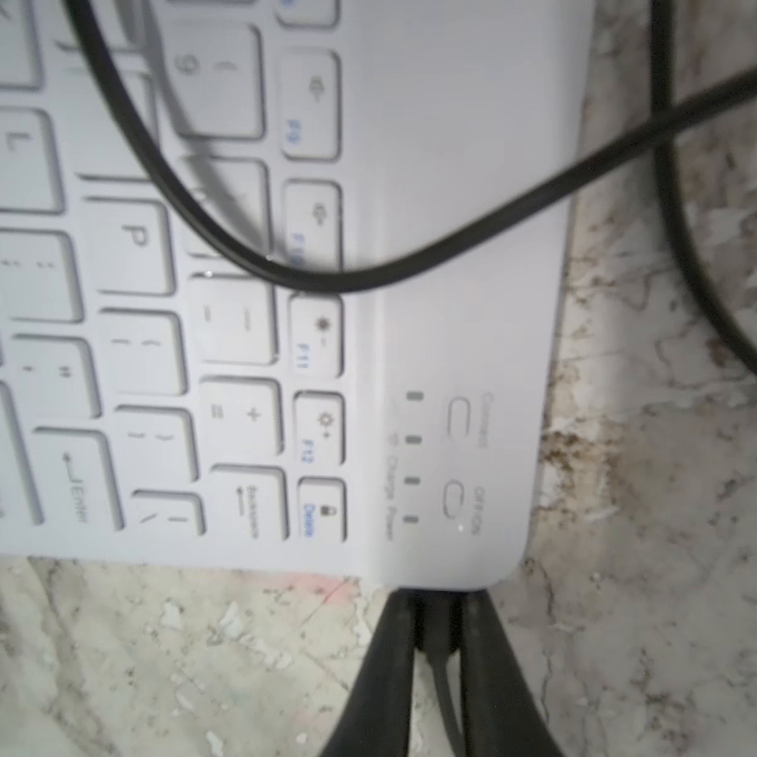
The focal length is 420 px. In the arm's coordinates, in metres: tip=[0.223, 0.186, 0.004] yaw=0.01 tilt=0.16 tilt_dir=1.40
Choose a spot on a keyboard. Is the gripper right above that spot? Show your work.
Keyboard: pixel (80, 395)
Going straight down, the gripper lands at: (428, 617)
Gap right in the image ~ -0.065 m
Gap up in the image ~ 0.050 m
Image right, in the arm's axes = (cos(yaw), sin(yaw)) = (cos(0.01), sin(0.01)) = (1.000, 0.010)
Image up, in the arm's axes = (-sin(yaw), cos(yaw)) = (-0.010, 1.000)
Move = gap right * image right + gap up * image up = -0.065 * (1.000, 0.010) + 0.050 * (-0.010, 1.000) = (-0.066, 0.049) m
New position = tip + move = (0.223, 0.186) + (-0.066, 0.049) = (0.157, 0.235) m
Distance to move = sqrt((-0.066)**2 + 0.049**2) = 0.082 m
Lined up (within 0.02 m)? 0.082 >= 0.02, so no
